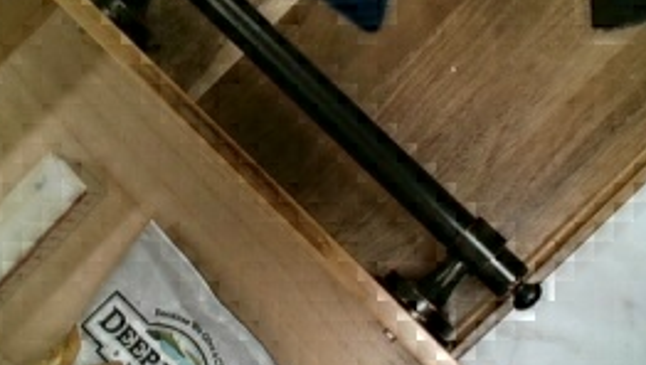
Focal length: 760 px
the black bar handle at <336, 112> or the dark wooden tray at <496, 85> in front: The black bar handle.
measured distance the dark wooden tray at <496, 85> to the black bar handle at <336, 112>: 12.0 cm.
the spot at <304, 139> distance to camera: 46.7 cm.
the spot at <600, 139> camera range: 44.8 cm.
line length the spot at <570, 220> to the spot at <294, 270>: 16.5 cm.
